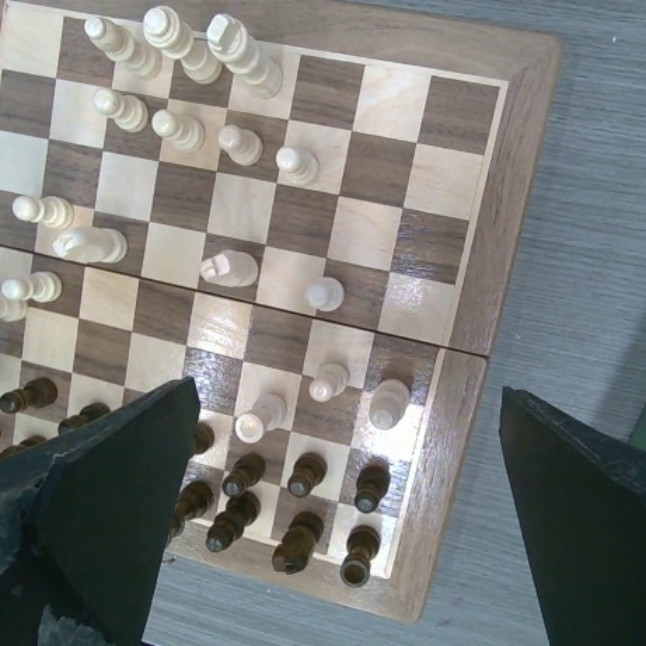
How far sideways must you move the gripper to be aligned with the chessboard at 419,111?
=> right: 1.2 inches
If I wanted my jaws lined up with the dark pawn at 243,510, how far would I slide sideways?
=> left: 2.0 inches
Camera distance of the chessboard at 419,111?
=> approx. 9.6 inches
What forward advance puts the fingertips level with the dark pawn at 243,510?
=> approx. 0.9 inches
